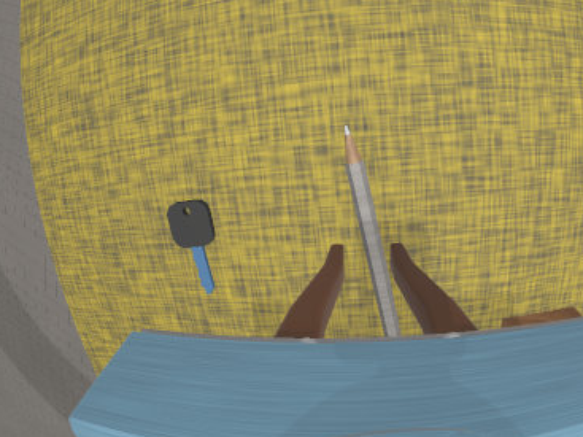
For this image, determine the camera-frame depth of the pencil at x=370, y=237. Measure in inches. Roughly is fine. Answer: ~6 inches
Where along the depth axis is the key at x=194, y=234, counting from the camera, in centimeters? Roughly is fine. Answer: ~18 centimeters
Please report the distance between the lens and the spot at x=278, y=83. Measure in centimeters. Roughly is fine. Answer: ~15 centimeters
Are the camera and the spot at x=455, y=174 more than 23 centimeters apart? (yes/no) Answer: no
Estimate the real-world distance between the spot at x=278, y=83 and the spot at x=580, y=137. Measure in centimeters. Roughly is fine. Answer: ~14 centimeters
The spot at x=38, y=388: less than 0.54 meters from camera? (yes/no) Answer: yes
